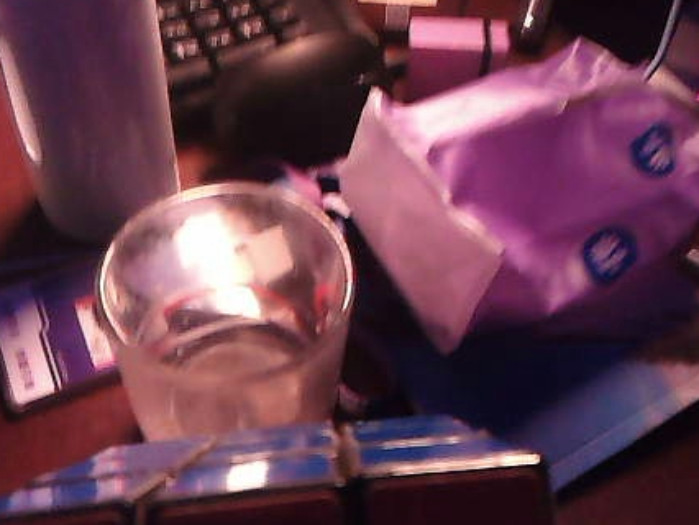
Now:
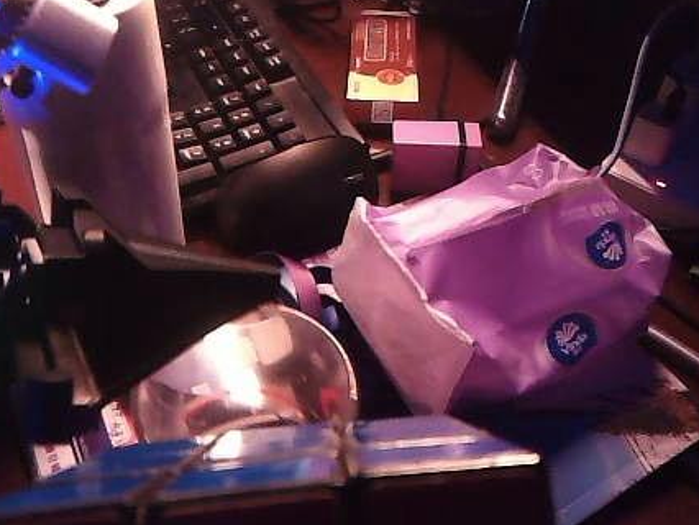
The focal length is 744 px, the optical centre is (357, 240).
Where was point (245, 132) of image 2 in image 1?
[245, 26]
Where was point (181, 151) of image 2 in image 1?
[173, 48]
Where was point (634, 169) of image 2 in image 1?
[677, 78]
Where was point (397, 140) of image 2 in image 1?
[414, 43]
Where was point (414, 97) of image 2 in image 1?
out of view
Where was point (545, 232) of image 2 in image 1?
[584, 133]
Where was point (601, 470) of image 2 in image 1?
[634, 401]
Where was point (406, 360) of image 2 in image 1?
[421, 274]
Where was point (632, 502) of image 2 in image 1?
[667, 437]
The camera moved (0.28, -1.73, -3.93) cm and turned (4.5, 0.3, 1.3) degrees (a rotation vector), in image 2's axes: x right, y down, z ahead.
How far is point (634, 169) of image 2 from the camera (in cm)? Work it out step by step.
Same point in image 1: (677, 78)
Lens distortion: small
With the camera's turn undone = (677, 78) rotated by (-4.5, -0.3, -1.3) degrees = (665, 132)
Disparity in y = 132 - 169 = -37 px
Pixels from centre = 132 - 240 = -108 px
Depth = (focal length × move down - pixels from centre × move ahead) / disparity = (744 × (-1.73) - (-108) × (-3.93)) / (-37) = (-1287.12 - 424.44) / (-37) = -1711.56 / (-37) = 46.3 cm
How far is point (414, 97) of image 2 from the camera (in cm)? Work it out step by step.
Same point in image 1: out of view, so can't triangulate
Depth ≈ 52.7 cm
